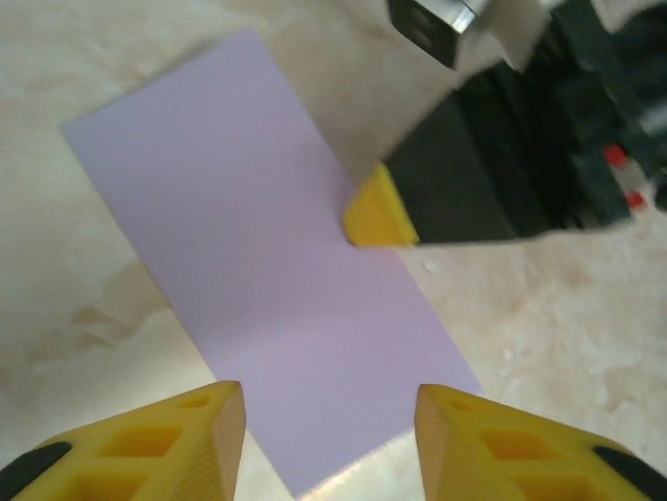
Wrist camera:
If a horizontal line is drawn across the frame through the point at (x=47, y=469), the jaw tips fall above it.
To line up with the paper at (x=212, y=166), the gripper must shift left.
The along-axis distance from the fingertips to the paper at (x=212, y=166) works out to 5 inches.
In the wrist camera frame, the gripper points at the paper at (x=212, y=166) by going up.
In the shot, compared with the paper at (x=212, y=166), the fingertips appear lower.
